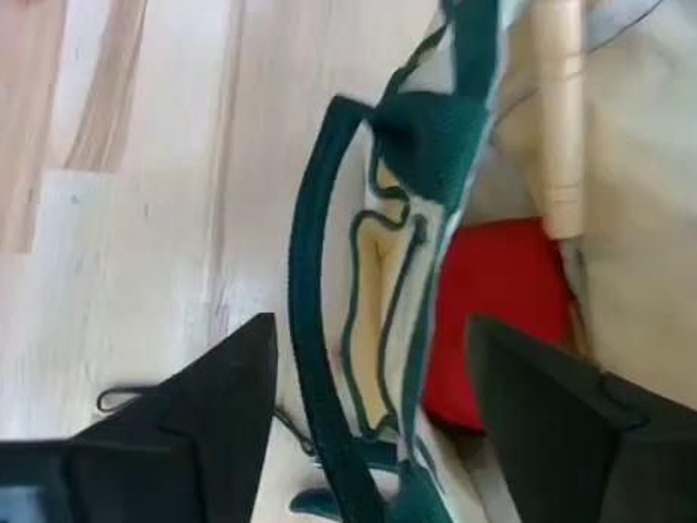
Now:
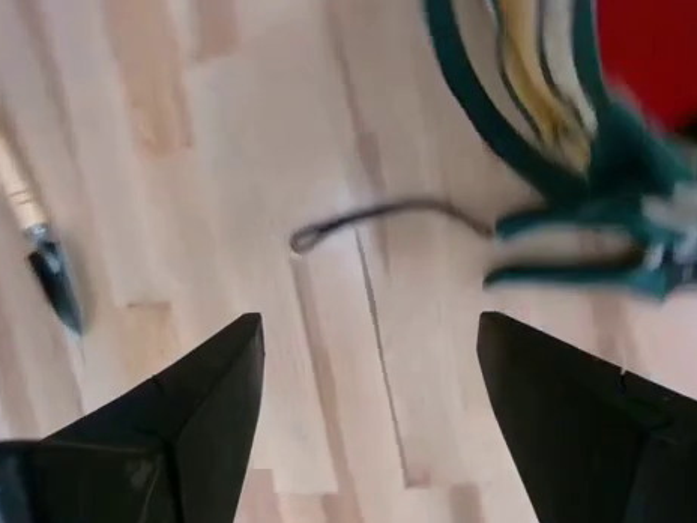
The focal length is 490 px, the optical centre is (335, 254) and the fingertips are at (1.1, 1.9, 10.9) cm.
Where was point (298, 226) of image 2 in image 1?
[114, 381]
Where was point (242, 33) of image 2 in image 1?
[124, 158]
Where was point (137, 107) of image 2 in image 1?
out of view
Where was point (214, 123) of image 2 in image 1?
[59, 237]
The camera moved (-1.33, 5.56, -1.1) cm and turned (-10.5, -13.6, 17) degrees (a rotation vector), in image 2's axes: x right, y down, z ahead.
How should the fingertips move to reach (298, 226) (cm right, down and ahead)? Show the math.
Same point in image 1: (114, 381)
Lens distortion: small
With the camera's turn undone = (114, 381) rotated by (10.5, 13.6, -17) degrees = (275, 321)
Parallax in y = 321 − 226 = 95 px
Pixels from centre = 321 − 254 = 67 px
Depth = (focal length × move down − pixels from centre × move ahead) / parallax = (490 × 5.56 − 67 × (-1.1)) / 95 = (2724.4 − (-73.7)) / 95 = 2798.1 / 95 = 29.5 cm
Right of the camera = (x − centre x) × depth / focal length = (298 − 335) × 29.5 / 490 = -2.2 cm
Down from the camera = (y − centre y) × depth / focal length = (226 − 254) × 29.5 / 490 = -1.7 cm
From the fingertips = (right, down, depth) − fingertips = (-2.2, -1.7, 29.5) − (1.1, 1.9, 10.9) = (-3.3, -3.6, 18.6) cm
Between the fingers? no
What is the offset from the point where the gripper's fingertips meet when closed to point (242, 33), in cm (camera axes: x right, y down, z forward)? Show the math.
Same point in image 1: (124, 158)
Lens distortion: small
With the camera's turn undone = (124, 158) rotated by (10.5, 13.6, -17) degrees = (214, 121)
Parallax in y = 121 − 33 = 88 px
Pixels from centre = 121 − 254 = -133 px
Depth = (focal length × move down − pixels from centre × move ahead) / parallax = (490 × 5.56 − (-133) × (-1.1)) / 88 = (2724.4 − 146.3) / 88 = 2578.1 / 88 = 29.3 cm
Right of the camera = (x − centre x) × depth / focal length = (242 − 335) × 29.3 / 490 = -5.6 cm
Down from the camera = (y − centre y) × depth / focal length = (33 − 254) × 29.3 / 490 = -13.2 cm
From the fingertips = (right, down, depth) − fingertips = (-5.6, -13.2, 29.3) − (1.1, 1.9, 10.9) = (-6.7, -15.1, 18.4) cm
Between the fingers? no
